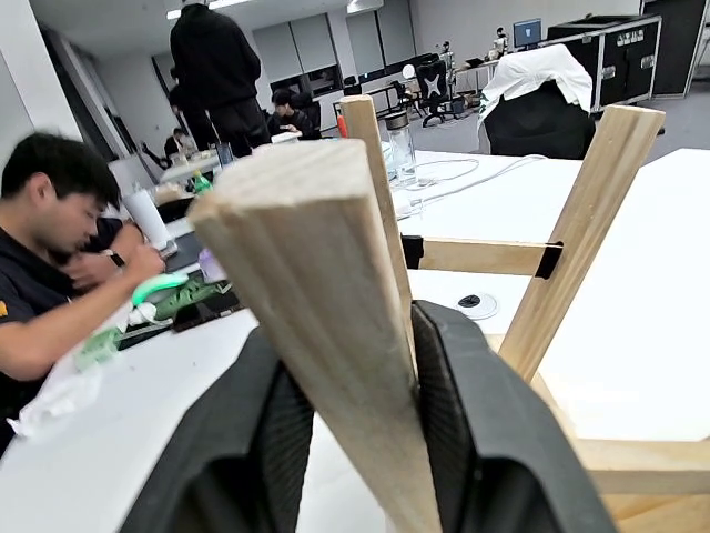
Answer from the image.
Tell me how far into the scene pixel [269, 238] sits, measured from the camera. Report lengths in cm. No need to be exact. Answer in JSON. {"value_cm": 5}
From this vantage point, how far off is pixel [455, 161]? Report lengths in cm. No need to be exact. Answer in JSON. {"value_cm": 101}
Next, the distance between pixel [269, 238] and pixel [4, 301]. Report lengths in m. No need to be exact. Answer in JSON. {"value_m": 0.88}
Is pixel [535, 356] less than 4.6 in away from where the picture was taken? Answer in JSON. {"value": false}
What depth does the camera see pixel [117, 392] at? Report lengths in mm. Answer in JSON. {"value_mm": 485}
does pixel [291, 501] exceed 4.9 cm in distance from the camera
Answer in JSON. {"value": true}
